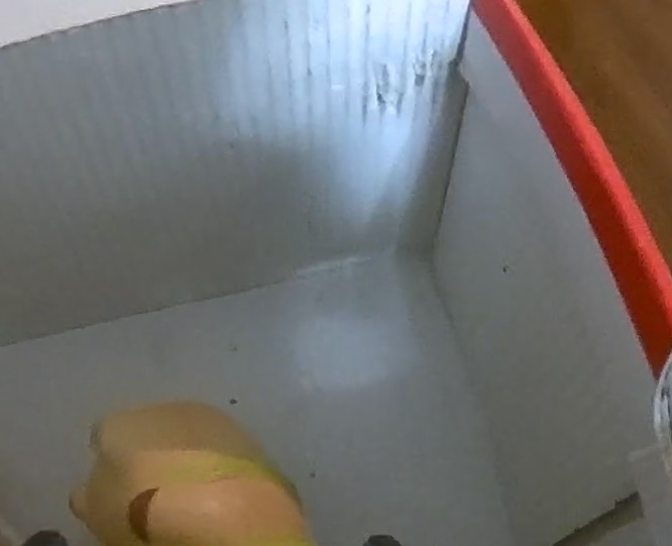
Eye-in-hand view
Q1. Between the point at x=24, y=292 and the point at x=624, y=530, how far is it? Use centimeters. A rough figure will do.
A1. Roughly 16 cm in a straight line.

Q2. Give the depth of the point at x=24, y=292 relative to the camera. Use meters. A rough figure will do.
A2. The depth is 0.19 m.

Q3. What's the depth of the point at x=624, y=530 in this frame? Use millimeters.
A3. Estimated at 123 mm.

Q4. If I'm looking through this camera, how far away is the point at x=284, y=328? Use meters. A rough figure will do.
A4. That's 0.21 m.

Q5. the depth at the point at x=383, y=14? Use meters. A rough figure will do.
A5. The depth is 0.14 m.

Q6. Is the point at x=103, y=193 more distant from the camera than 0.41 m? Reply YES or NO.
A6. NO.

